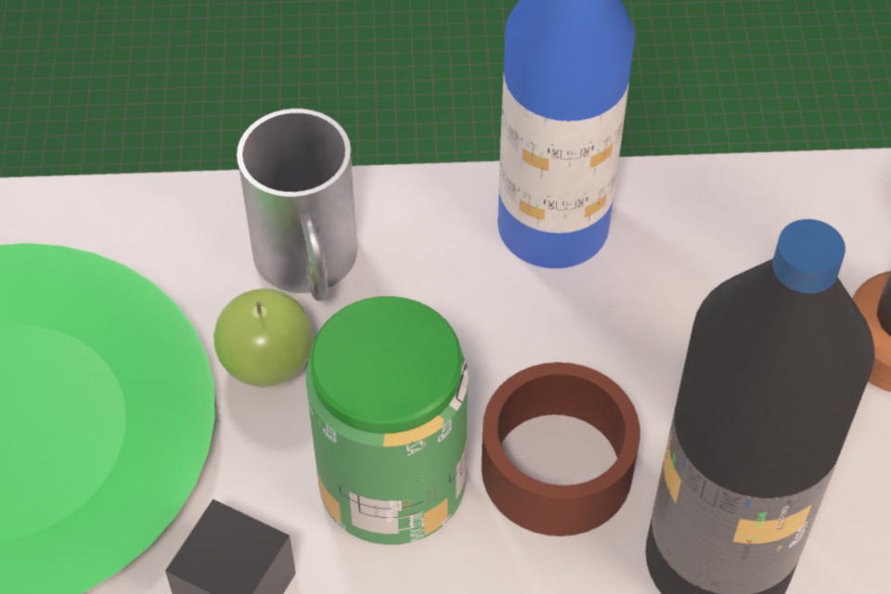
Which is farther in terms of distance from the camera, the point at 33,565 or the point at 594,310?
the point at 594,310

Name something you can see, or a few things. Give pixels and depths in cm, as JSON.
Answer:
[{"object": "jar", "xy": [389, 419], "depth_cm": 90.3}, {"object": "mug", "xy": [302, 216], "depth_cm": 104.9}]

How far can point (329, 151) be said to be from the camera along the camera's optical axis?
1098mm

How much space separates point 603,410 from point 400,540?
0.486ft

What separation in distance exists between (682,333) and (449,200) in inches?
7.34

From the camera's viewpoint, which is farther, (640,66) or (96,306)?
(640,66)

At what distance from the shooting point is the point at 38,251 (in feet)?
3.68

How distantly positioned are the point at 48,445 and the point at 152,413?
6.6 cm

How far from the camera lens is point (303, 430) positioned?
1.06 m

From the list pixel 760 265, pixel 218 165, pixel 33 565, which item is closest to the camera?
pixel 760 265

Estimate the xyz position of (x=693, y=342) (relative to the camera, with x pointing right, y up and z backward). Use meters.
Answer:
(0.120, -0.022, -0.823)

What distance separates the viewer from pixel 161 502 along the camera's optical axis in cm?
101.9

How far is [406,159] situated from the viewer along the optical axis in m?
1.99

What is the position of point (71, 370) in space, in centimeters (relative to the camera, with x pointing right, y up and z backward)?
(-23.8, -4.7, -108.5)

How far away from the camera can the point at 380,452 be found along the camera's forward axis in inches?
36.27

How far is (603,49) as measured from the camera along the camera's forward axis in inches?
38.49

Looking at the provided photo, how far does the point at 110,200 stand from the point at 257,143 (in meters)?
0.14

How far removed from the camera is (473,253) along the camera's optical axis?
3.748 feet
